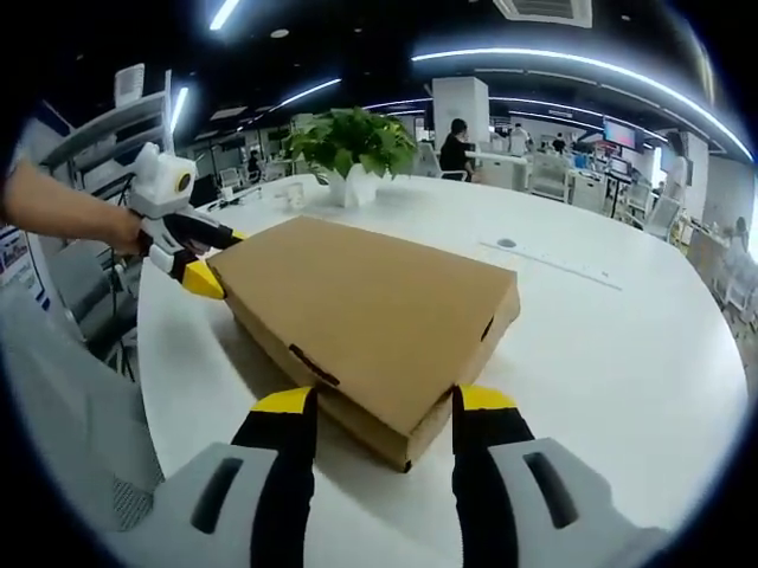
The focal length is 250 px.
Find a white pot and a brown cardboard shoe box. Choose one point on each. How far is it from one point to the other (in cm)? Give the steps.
White pot: at (353, 192), depth ≈ 68.5 cm
Brown cardboard shoe box: at (383, 320), depth ≈ 14.0 cm
Gap in the image plane ≈ 28.6 cm
Depth gap = 68.5 − 14.0 = 54.5 cm
Distance = √(gap in the image plane² + depth gap²) = √(28.6² + 54.5²) = 61.5 cm
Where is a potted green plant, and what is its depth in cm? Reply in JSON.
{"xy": [359, 144], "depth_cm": 57.5}
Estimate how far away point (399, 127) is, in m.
0.604
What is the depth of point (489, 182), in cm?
273.3
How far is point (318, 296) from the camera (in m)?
0.165
